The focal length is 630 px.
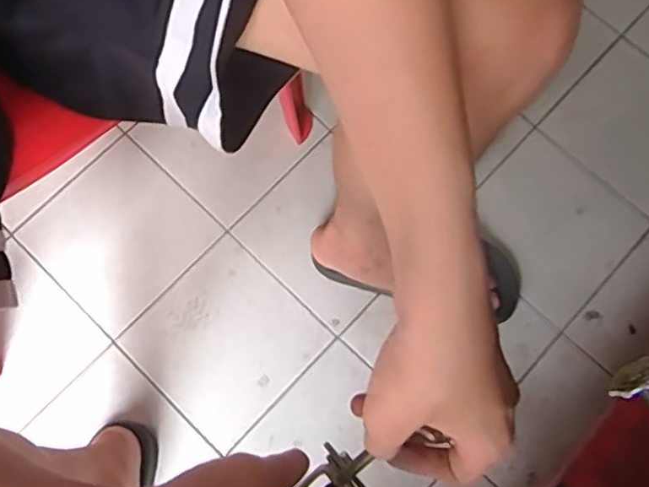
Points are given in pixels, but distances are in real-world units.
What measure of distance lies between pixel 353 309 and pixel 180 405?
0.24 meters

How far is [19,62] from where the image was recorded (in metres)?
0.41

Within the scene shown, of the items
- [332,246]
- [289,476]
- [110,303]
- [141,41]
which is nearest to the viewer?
[289,476]

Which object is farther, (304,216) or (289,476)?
(304,216)

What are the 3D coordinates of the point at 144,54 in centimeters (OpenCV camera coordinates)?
(-11.9, -12.5, 41.4)

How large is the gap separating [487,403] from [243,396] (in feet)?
1.69

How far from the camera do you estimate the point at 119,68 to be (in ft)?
1.40

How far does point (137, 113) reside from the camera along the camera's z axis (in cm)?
46.4

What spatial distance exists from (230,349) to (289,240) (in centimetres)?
15.8

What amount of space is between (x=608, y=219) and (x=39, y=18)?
0.71m

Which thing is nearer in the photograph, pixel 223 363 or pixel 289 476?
pixel 289 476

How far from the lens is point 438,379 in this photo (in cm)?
27.0

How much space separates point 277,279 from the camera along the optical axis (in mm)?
806

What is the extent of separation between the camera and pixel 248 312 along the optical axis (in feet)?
2.60

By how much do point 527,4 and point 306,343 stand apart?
545 mm

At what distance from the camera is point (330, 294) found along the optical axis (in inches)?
31.43

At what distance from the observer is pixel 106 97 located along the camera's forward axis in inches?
17.63

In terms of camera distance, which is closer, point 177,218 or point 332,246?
point 332,246

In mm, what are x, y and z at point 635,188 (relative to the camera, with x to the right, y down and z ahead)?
(406, -72, 835)

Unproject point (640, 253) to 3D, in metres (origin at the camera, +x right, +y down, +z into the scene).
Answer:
(0.407, 0.013, 0.826)

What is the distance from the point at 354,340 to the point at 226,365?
16.5 cm

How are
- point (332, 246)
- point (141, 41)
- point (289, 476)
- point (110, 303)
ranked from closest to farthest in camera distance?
1. point (289, 476)
2. point (141, 41)
3. point (332, 246)
4. point (110, 303)

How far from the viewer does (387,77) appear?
0.878 ft
